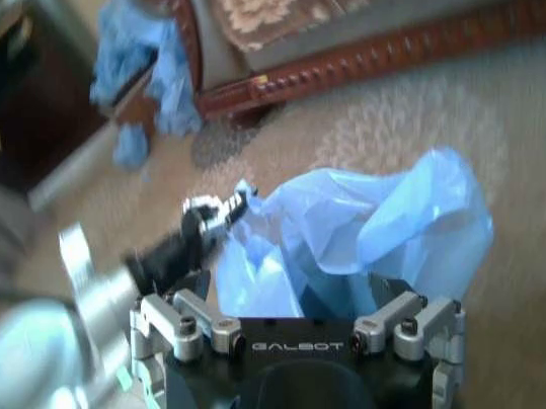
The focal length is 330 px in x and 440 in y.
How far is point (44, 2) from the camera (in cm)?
209.4
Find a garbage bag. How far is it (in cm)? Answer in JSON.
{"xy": [132, 148], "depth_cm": 140.5}
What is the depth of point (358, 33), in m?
0.81
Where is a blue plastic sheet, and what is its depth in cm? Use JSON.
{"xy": [130, 31], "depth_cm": 144.8}
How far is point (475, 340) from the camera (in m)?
0.52
